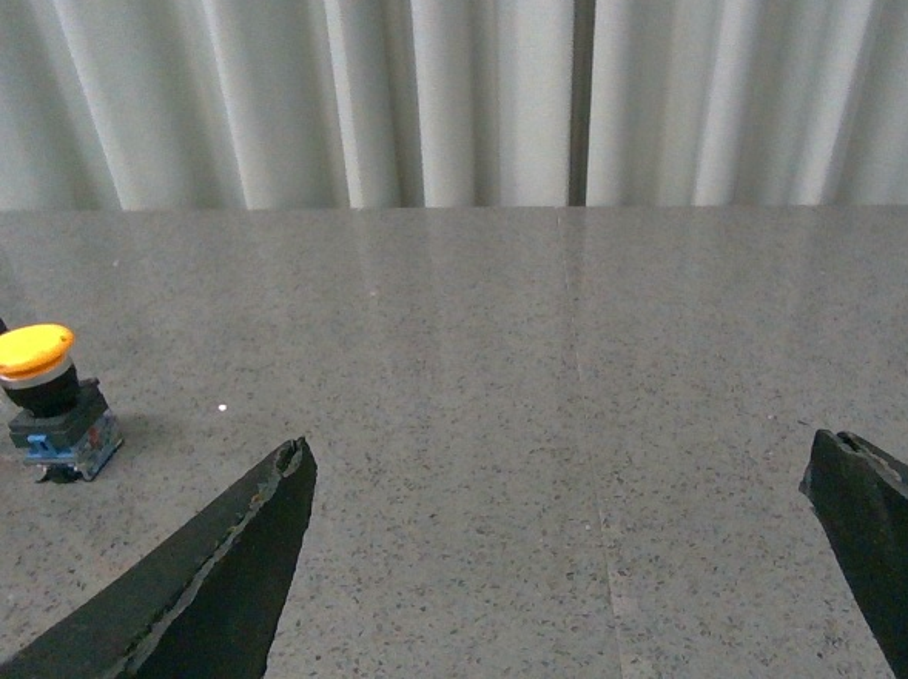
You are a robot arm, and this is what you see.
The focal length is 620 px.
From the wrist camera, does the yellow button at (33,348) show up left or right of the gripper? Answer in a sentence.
The side of the gripper that the yellow button at (33,348) is on is the left.
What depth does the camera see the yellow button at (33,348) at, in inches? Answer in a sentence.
The range from the camera to the yellow button at (33,348) is 11.3in.
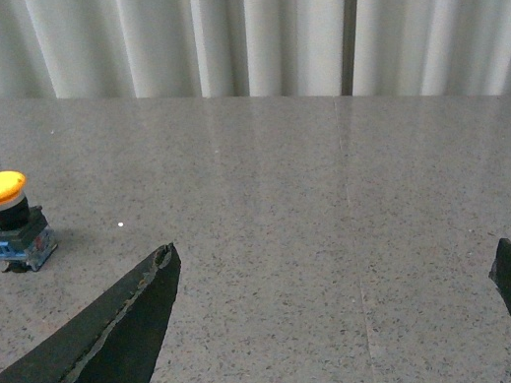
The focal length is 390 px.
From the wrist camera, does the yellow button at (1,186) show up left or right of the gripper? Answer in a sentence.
The side of the gripper that the yellow button at (1,186) is on is the left.
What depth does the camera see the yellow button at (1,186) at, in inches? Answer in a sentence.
The range from the camera to the yellow button at (1,186) is 11.3in.
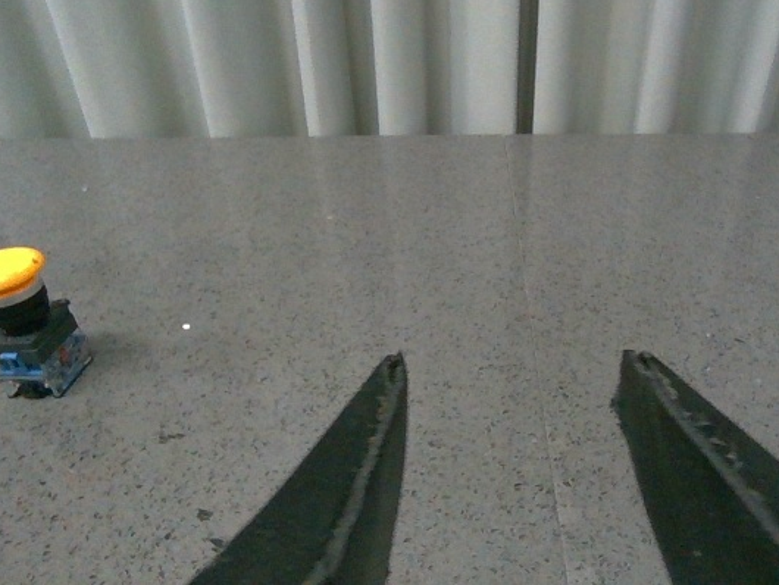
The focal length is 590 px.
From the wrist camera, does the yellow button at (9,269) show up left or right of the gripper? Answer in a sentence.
The side of the gripper that the yellow button at (9,269) is on is the left.
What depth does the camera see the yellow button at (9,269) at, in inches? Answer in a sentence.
The range from the camera to the yellow button at (9,269) is 11.3in.
